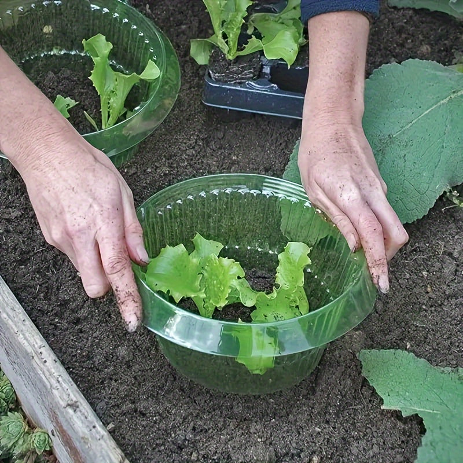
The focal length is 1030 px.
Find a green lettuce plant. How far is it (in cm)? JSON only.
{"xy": [233, 289], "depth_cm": 90.3}
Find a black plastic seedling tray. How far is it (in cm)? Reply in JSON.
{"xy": [261, 91], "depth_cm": 108.7}
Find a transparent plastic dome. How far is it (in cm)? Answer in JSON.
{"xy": [253, 246], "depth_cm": 97.9}
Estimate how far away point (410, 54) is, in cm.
118.1
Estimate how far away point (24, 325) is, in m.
0.909
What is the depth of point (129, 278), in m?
0.803
